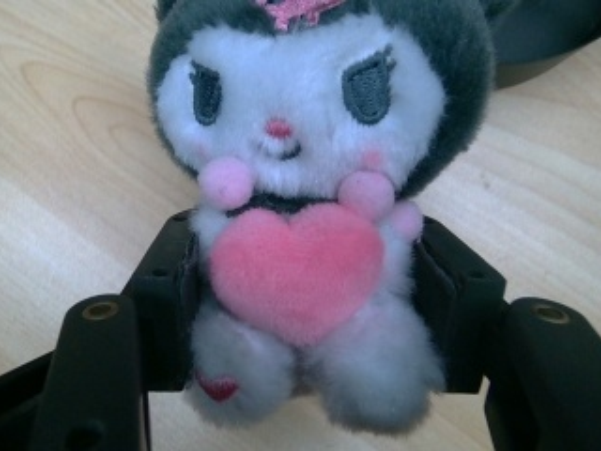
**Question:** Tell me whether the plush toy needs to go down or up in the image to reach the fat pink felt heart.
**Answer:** Down

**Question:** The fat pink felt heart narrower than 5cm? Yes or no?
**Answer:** Yes

